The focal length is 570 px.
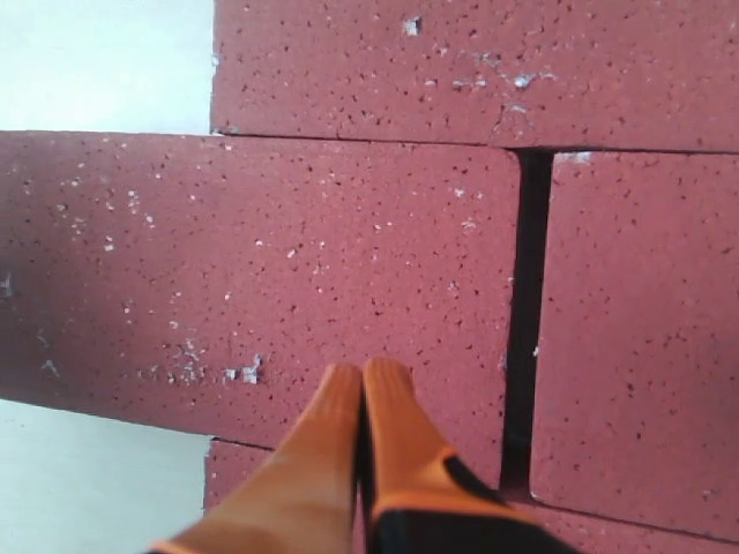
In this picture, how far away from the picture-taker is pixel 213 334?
228 mm

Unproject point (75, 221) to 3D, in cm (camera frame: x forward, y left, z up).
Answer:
(24.3, 12.4, 1.3)

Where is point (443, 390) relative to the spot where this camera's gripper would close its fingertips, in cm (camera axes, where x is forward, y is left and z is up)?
(8.3, -2.8, -1.8)

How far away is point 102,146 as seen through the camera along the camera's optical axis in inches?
9.31

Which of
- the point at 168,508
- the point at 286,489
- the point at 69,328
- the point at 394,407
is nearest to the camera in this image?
the point at 286,489

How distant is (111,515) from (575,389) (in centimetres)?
25.8

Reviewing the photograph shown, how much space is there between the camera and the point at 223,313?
8.93 inches

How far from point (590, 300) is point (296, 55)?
13.4 cm

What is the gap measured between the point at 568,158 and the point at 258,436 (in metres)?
0.155

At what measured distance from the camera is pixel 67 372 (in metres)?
0.250

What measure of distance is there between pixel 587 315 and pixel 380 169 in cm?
8.6

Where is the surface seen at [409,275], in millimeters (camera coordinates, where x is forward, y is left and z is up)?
(204, -15, -8)

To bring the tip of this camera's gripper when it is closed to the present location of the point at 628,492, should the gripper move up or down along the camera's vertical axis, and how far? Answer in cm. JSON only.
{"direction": "down", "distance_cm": 4.6}

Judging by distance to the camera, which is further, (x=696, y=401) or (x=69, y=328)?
(x=69, y=328)

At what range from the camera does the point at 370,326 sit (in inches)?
8.26

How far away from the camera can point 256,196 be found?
0.717 ft

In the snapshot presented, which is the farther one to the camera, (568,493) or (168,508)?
(168,508)

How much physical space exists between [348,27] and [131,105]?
13.6 cm

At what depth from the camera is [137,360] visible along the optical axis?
9.41 inches

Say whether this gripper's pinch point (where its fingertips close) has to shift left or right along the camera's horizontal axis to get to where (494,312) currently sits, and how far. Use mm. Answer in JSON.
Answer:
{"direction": "right", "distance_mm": 44}

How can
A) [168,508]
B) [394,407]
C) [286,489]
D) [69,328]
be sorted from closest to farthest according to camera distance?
[286,489] → [394,407] → [69,328] → [168,508]

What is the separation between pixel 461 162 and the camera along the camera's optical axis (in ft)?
0.641

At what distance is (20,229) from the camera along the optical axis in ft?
0.821

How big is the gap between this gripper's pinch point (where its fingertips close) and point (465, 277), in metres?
0.089

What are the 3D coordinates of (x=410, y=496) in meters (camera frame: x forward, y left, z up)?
(0.070, -0.005, -0.030)

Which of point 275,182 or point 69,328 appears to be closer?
point 275,182

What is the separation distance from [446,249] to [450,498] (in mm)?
134
